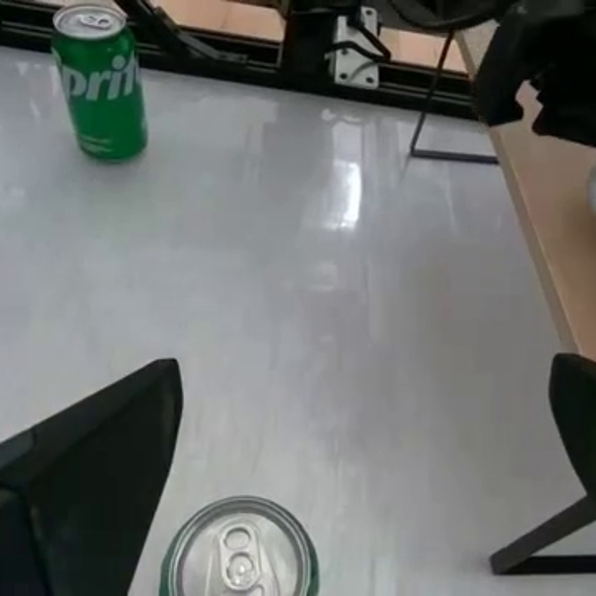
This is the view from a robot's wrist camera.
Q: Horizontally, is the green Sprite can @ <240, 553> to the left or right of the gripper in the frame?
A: left
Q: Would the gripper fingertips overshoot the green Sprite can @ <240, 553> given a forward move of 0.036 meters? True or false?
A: False.
